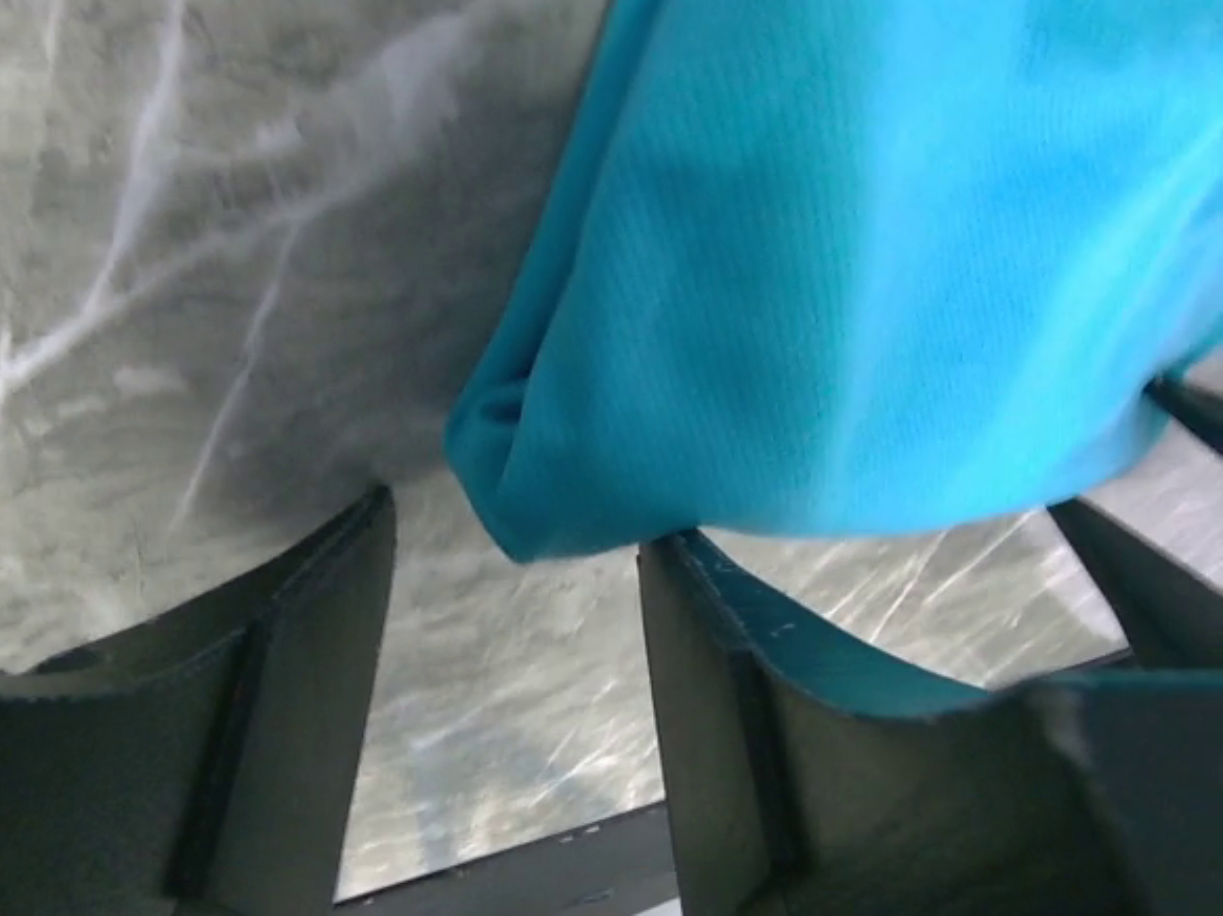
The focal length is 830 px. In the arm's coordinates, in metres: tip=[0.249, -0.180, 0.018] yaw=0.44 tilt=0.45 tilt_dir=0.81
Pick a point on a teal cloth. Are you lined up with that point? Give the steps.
Teal cloth: at (875, 253)
Going straight down, the gripper lands at: (492, 473)
Offset right in the image ≈ 0.050 m
Offset up in the image ≈ 0.053 m
Image right, in the arm's axes = (cos(yaw), sin(yaw)) = (cos(0.44), sin(0.44)) = (0.905, 0.426)
Image up, in the arm's axes = (-sin(yaw), cos(yaw)) = (-0.426, 0.905)
Move = offset right × image right + offset up × image up = 0.050 × (0.905, 0.426) + 0.053 × (-0.426, 0.905) = (0.023, 0.069) m
Target = tip + move = (0.249, -0.180) + (0.023, 0.069) = (0.272, -0.111) m
Distance to move = √(0.023² + 0.069²) = 0.073 m
Lined up (within 0.02 m)? 0.073 ≥ 0.02, so no
